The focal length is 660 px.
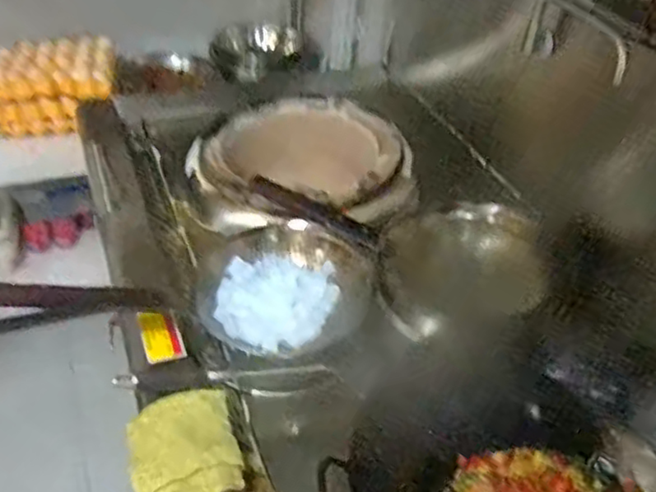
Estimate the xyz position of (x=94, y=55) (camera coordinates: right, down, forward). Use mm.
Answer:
(-550, -447, 1542)

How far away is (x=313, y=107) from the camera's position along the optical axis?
1.346 m

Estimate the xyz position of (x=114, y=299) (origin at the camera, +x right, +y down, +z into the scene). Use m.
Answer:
(-0.281, 0.070, 0.856)

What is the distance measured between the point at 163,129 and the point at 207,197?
267 mm

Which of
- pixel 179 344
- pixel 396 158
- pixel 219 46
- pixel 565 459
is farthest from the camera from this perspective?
pixel 219 46

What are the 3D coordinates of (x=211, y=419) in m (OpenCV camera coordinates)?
(-0.141, 0.210, 0.787)

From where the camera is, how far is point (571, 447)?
2.630 feet

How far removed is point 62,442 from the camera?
66.85 inches

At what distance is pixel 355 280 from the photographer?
974 mm

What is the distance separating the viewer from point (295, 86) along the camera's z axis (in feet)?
5.435

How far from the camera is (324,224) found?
1.064 m

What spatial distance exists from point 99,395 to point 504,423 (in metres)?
1.226

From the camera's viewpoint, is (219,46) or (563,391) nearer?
(563,391)

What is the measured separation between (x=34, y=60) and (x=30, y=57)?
13 mm

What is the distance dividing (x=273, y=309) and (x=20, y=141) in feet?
3.032

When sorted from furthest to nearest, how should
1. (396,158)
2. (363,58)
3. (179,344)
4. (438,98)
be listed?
(363,58) > (438,98) > (396,158) > (179,344)

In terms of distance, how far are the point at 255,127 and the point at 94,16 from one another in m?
0.654

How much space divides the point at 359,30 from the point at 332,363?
940mm

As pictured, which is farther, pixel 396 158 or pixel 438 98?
pixel 438 98

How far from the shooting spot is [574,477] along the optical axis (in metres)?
0.776

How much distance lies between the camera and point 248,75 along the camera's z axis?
1694 mm

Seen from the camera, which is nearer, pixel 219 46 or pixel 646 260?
pixel 646 260

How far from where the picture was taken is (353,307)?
3.111 feet
